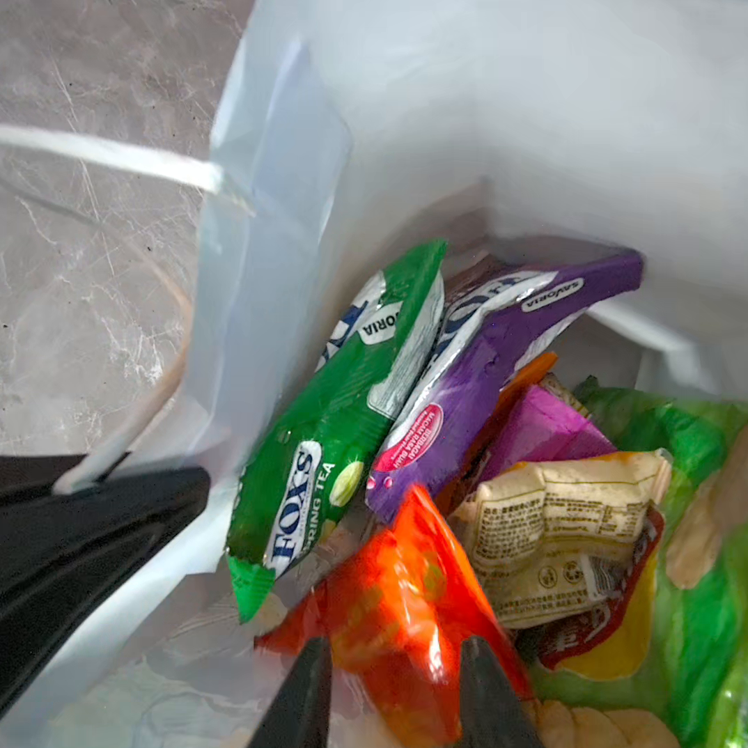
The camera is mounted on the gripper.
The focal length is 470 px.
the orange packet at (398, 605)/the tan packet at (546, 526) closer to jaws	the orange packet
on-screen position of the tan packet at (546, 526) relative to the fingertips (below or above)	above
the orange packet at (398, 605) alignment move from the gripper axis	right by 3 mm and down by 34 mm
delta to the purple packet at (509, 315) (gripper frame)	right by 46 mm, up by 32 mm and forward by 110 mm
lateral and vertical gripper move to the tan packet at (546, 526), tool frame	right by 63 mm and down by 41 mm
